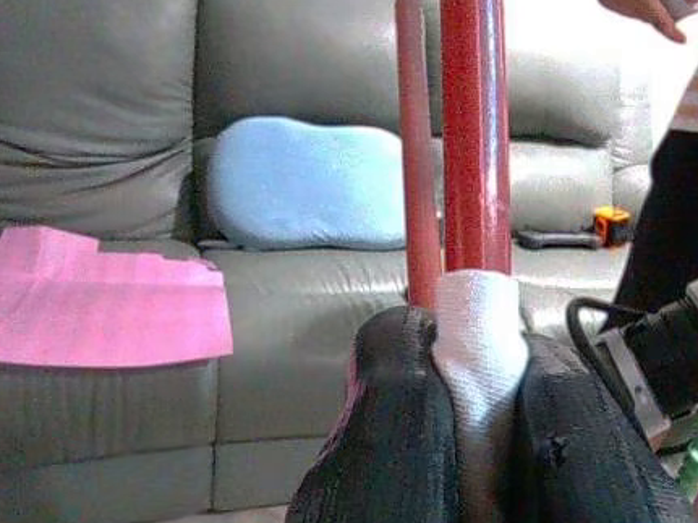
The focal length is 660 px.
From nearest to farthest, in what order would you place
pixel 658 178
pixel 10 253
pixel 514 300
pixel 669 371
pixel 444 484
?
1. pixel 444 484
2. pixel 514 300
3. pixel 669 371
4. pixel 658 178
5. pixel 10 253

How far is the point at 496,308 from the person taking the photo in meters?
0.078

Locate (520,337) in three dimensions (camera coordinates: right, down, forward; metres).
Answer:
(0.021, 0.010, 0.080)

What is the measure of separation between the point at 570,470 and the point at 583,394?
1.2 centimetres

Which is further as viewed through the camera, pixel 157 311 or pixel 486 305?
pixel 157 311

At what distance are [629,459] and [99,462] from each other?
1.074 m

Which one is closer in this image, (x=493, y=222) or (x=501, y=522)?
(x=501, y=522)

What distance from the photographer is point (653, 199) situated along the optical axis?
2.850ft

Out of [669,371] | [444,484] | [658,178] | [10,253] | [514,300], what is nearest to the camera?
[444,484]

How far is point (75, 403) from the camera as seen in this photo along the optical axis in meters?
0.937

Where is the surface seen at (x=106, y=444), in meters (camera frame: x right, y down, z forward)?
(-0.355, 0.270, 0.981)

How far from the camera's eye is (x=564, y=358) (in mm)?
79

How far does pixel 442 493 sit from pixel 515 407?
0.019 meters

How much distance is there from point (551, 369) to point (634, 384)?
0.255 metres

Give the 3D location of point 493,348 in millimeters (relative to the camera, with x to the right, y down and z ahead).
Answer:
(17, 10, 75)

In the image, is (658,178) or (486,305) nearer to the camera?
(486,305)

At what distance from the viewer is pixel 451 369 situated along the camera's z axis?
76 millimetres

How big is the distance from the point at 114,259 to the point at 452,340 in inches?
46.42

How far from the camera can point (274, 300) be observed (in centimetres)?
109.9

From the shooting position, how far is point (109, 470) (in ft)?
3.371

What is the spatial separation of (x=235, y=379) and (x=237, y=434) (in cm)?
12.2

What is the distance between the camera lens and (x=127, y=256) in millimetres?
1195

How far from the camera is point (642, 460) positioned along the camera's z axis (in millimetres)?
61
